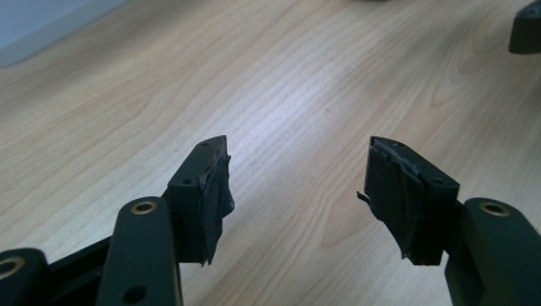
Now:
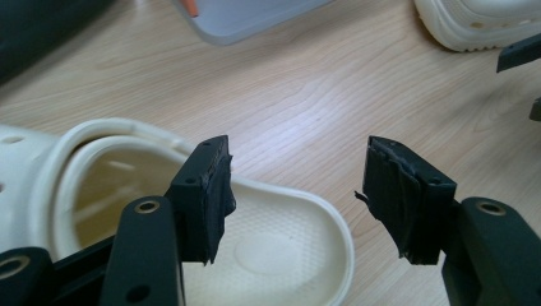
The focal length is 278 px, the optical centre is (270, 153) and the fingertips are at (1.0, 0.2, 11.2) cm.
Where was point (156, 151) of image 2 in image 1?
out of view
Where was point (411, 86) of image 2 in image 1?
[328, 60]
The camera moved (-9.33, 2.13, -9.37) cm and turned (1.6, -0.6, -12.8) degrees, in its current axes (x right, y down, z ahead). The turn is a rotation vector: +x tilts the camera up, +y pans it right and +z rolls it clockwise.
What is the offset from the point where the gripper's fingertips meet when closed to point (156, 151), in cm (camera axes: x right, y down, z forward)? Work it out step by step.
In image 1: out of view, so can't triangulate
Depth by eye ≈ 12.8 cm
Right of the camera = (x − centre x) × depth / focal length = (156 − 270) × 12.8 / 278 = -5.2 cm
Down from the camera = (y − centre y) × depth / focal length = (151 − 153) × 12.8 / 278 = -0.1 cm
From the fingertips = (right, down, depth) − fingertips = (-5.2, -0.1, 12.8) − (1.0, 0.2, 11.2) = (-6.2, -0.3, 1.6) cm
Between the fingers? no
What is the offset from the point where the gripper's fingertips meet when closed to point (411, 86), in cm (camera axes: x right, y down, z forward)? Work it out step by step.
In image 1: (328, 60)
Lens distortion: small
Without the rotation = (328, 60) rotated by (-1.6, 0.6, 12.8) degrees = (349, 84)
Shift in x = 349 − 411 = -62 px
Pixels from centre = 349 − 270 = 79 px
Depth = (focal length × move right − pixels from centre × move ahead) / shift = (278 × (-9.33) − 79 × (-9.37)) / (-62) = (-2593.74 − (-740.23)) / (-62) = -1853.51 / (-62) = 29.9 cm
Right of the camera = (x − centre x) × depth / focal length = (411 − 270) × 29.9 / 278 = 15.2 cm
Down from the camera = (y − centre y) × depth / focal length = (86 − 153) × 29.9 / 278 = -7.2 cm
From the fingertips = (right, down, depth) − fingertips = (15.2, -7.2, 29.9) − (1.0, 0.2, 11.2) = (14.2, -7.4, 18.7) cm
Between the fingers? no
